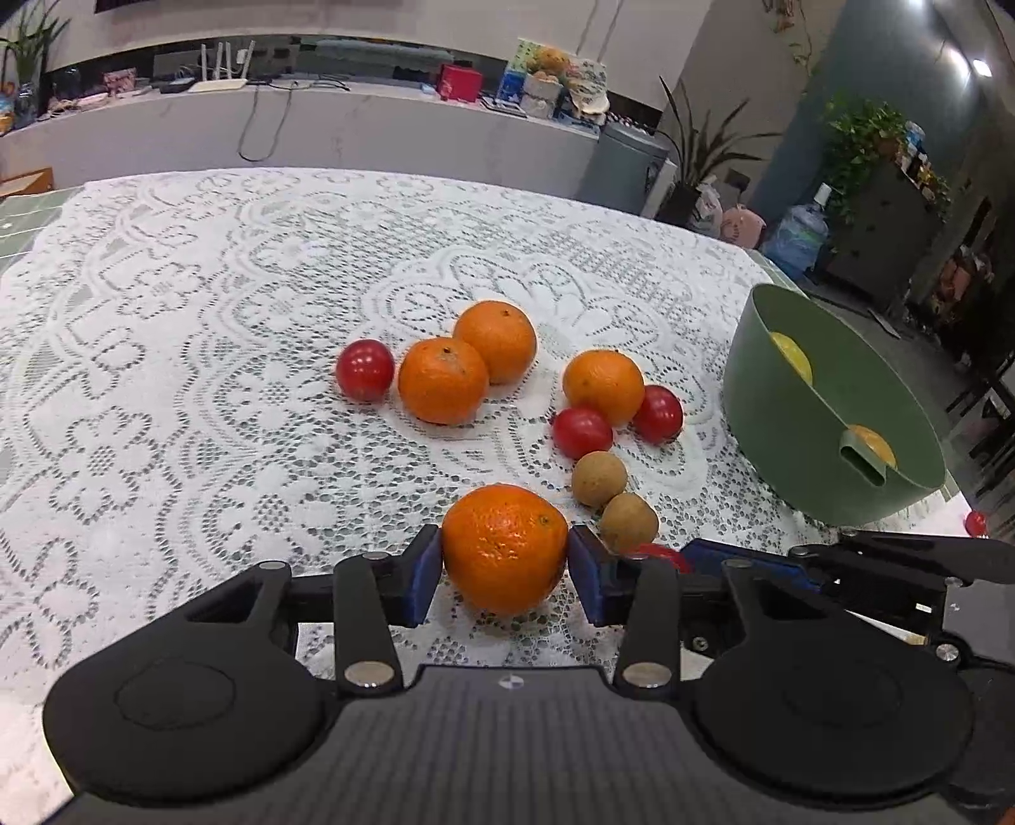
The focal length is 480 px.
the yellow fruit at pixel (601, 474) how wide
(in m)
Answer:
0.028 metres
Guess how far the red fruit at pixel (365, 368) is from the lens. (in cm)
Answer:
21.9 centimetres
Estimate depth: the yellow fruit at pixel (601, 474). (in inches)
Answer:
8.5 inches
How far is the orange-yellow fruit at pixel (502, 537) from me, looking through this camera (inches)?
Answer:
5.6 inches
